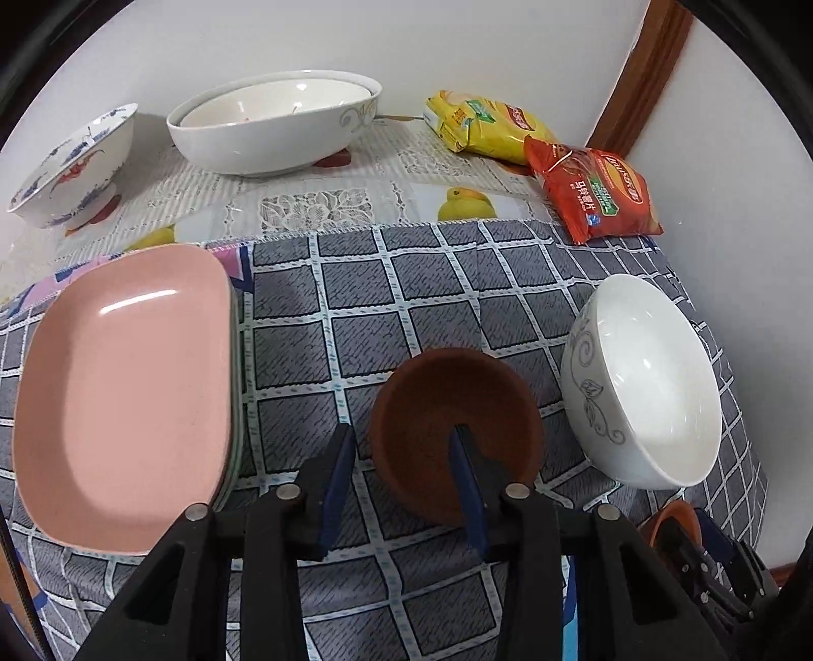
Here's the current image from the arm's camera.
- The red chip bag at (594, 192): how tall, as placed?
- It stands 6.5 cm high.
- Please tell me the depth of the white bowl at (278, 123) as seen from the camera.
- The camera is 15.1 cm from the white bowl at (278, 123).
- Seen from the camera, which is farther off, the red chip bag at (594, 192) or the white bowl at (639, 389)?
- the red chip bag
